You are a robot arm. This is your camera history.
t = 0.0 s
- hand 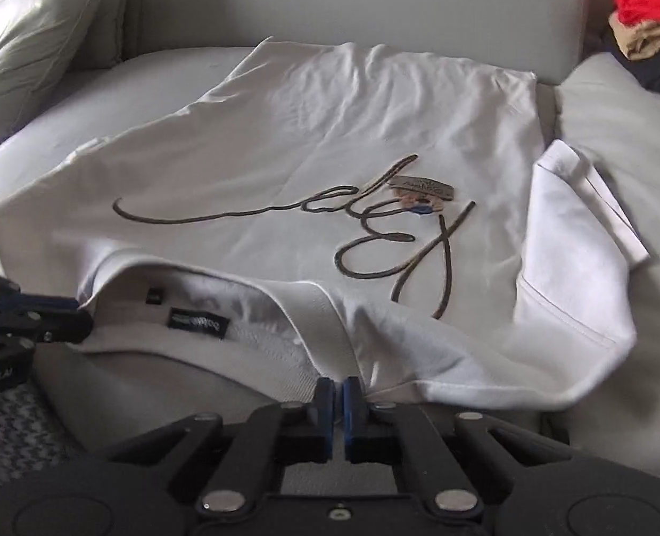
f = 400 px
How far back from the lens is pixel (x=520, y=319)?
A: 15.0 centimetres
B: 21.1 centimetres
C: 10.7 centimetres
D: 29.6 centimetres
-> B: 21.1 centimetres
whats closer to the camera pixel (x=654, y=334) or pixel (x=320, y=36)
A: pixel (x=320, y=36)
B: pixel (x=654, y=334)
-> B: pixel (x=654, y=334)
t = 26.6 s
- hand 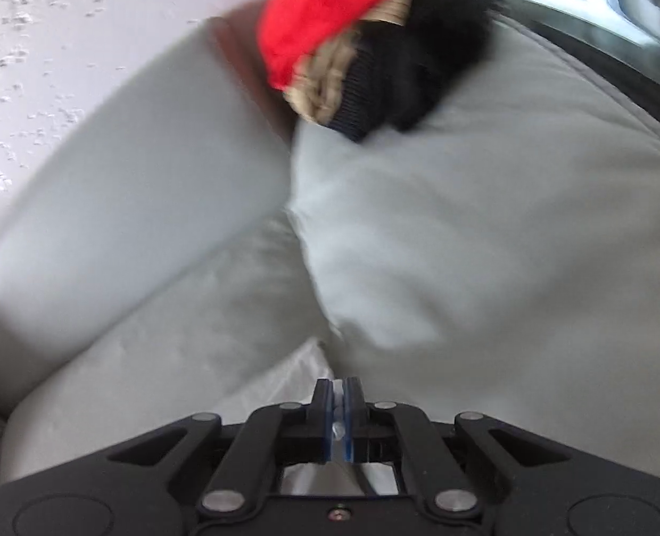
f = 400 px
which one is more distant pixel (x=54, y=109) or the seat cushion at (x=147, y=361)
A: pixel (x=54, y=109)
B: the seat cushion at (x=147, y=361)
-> A: pixel (x=54, y=109)
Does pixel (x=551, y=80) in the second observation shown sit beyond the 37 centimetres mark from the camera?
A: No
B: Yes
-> A: No
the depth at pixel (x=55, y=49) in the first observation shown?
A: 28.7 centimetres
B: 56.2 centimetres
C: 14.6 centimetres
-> B: 56.2 centimetres
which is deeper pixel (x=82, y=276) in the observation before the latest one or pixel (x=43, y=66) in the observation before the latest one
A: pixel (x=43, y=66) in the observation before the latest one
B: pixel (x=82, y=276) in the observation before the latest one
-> A: pixel (x=43, y=66) in the observation before the latest one
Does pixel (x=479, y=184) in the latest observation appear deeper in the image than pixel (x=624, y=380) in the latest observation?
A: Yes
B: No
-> A: Yes
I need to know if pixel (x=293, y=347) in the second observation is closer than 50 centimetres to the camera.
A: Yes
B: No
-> A: Yes
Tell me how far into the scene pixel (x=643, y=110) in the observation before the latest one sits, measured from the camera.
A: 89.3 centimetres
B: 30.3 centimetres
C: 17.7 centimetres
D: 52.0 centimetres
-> B: 30.3 centimetres
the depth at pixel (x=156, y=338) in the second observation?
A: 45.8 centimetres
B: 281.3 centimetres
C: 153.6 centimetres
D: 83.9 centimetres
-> A: 45.8 centimetres
